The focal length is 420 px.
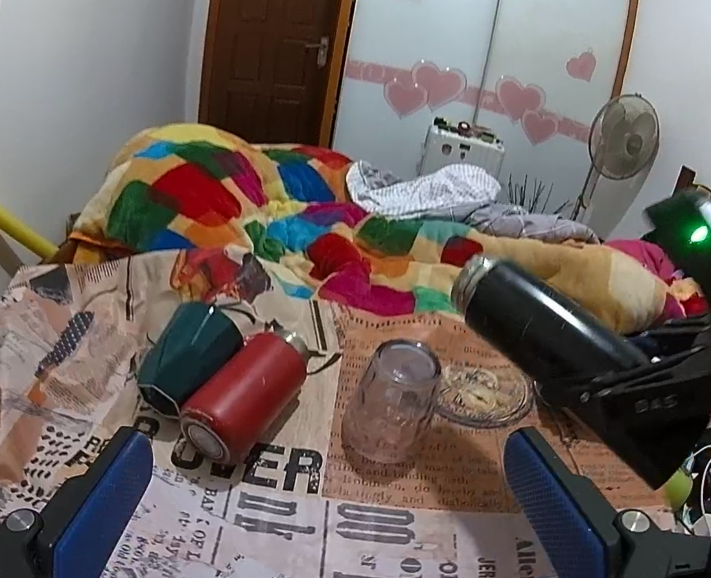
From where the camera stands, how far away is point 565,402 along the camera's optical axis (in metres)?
0.227

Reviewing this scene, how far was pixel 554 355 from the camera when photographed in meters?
0.243

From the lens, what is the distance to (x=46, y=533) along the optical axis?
5.5 centimetres

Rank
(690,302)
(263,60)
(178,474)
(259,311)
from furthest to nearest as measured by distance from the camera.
(263,60), (690,302), (259,311), (178,474)

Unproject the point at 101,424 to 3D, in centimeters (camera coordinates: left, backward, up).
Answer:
(29.3, -40.7, -15.5)

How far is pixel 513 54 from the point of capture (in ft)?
6.036

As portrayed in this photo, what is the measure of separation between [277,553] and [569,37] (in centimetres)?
246.5

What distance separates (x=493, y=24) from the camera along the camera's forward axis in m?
1.768

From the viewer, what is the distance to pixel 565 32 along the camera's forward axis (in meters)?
1.738

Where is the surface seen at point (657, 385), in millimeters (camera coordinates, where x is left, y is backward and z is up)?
(-142, -157, -42)

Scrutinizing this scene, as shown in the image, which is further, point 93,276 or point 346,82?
point 346,82

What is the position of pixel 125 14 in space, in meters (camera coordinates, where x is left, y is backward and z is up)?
(1.055, -1.466, 1.326)

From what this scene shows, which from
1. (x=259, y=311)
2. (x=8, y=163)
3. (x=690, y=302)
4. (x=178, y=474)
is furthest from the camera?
(x=8, y=163)

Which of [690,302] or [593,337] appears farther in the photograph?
[690,302]

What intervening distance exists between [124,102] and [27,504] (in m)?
2.045

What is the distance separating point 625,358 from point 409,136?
2060mm

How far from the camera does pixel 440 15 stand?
1.771 m

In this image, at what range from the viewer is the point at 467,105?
1.997 metres

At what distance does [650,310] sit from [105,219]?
1093mm

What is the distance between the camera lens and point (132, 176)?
729 millimetres

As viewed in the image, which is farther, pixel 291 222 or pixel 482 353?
pixel 291 222

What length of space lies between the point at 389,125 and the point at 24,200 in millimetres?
1721

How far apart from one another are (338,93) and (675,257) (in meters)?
2.086
